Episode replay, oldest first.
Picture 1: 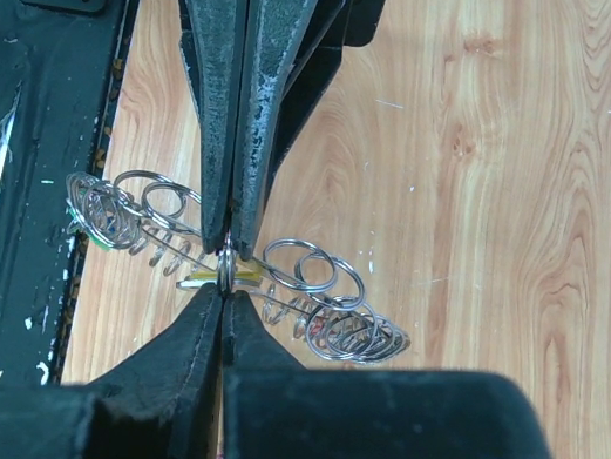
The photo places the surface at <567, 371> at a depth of 0.40 metres.
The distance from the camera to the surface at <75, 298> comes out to 0.35 metres.
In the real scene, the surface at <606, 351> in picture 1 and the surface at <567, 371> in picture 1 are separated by 0.04 metres, point to point.
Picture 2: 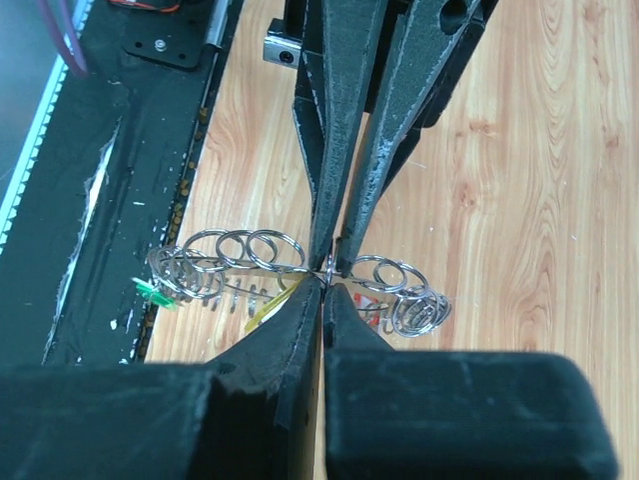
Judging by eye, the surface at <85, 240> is 0.37 metres from the camera.
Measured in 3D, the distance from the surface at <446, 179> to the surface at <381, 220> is 0.09 metres.
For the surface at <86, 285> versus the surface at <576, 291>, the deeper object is the surface at <576, 291>.
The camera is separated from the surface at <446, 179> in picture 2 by 0.45 metres.
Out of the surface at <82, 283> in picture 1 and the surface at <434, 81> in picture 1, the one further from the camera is the surface at <434, 81> in picture 1.
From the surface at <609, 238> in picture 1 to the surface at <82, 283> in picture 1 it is 0.41 metres.
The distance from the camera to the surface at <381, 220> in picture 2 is 0.43 metres.
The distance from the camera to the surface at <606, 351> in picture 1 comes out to 0.41 metres.
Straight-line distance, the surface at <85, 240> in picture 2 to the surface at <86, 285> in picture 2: 0.04 metres.
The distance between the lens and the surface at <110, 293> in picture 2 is 0.37 metres.
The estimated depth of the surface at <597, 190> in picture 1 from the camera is 0.43 metres.
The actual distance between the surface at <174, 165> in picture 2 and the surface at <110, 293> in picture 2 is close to 0.12 metres.
